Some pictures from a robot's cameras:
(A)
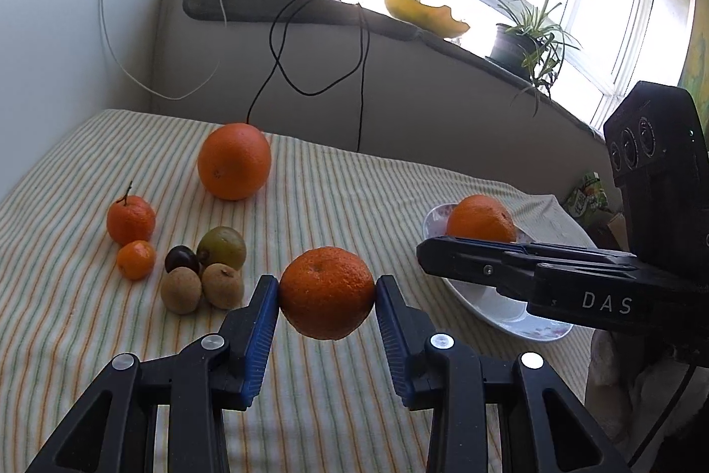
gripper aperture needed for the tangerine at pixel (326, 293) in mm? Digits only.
37
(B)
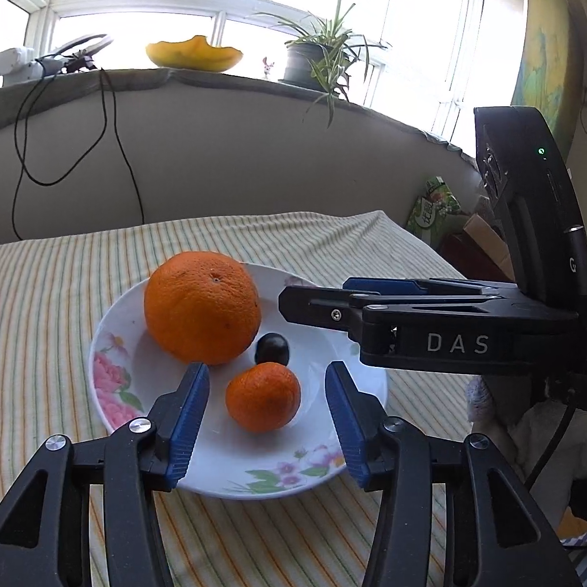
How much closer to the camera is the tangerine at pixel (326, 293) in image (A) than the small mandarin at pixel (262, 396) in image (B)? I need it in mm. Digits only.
28
